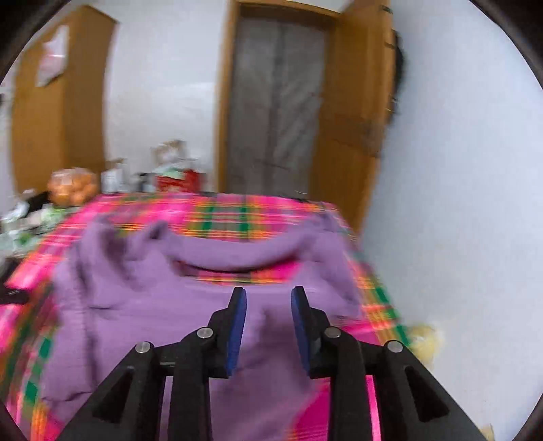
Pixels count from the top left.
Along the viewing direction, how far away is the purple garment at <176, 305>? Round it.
Roughly 8 inches
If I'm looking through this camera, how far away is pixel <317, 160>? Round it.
Roughly 65 inches
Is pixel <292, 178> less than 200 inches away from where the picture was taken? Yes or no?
Yes
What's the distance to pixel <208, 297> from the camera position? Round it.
Roughly 8 inches
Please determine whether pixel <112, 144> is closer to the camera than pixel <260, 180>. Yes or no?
Yes
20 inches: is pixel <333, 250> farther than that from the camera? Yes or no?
No
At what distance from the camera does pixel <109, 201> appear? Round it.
Roughly 19 inches
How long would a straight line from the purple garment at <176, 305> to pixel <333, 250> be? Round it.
Roughly 8 inches
